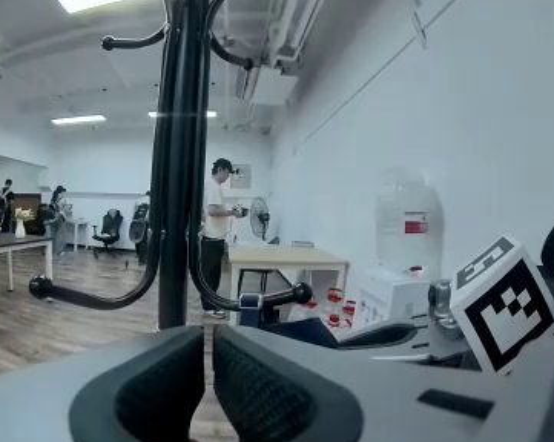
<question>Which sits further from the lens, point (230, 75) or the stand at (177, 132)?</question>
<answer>point (230, 75)</answer>
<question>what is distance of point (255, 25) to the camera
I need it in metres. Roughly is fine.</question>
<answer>2.4 m</answer>
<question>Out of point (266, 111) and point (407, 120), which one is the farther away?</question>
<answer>point (266, 111)</answer>
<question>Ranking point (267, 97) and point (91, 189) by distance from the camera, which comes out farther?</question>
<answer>point (91, 189)</answer>
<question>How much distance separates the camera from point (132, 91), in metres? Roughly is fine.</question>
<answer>3.6 m</answer>
